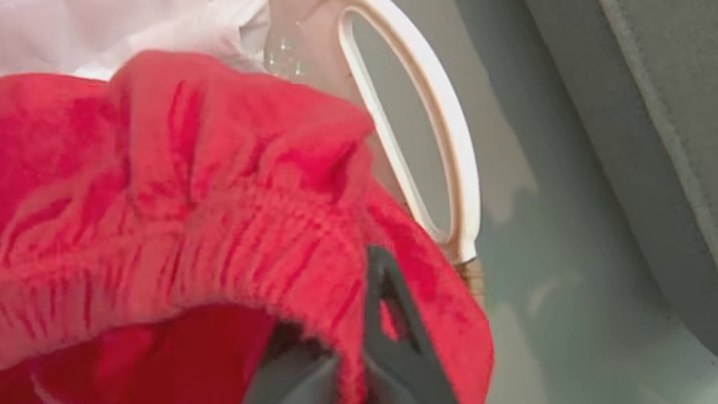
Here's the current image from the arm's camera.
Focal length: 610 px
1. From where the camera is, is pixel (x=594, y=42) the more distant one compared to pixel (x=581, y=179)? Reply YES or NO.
NO
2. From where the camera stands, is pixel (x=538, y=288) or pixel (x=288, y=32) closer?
It's pixel (x=288, y=32).
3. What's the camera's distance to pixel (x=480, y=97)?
Roughly 44.1 cm.
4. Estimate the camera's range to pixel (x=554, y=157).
The camera is 46.2 cm from pixel (x=554, y=157).
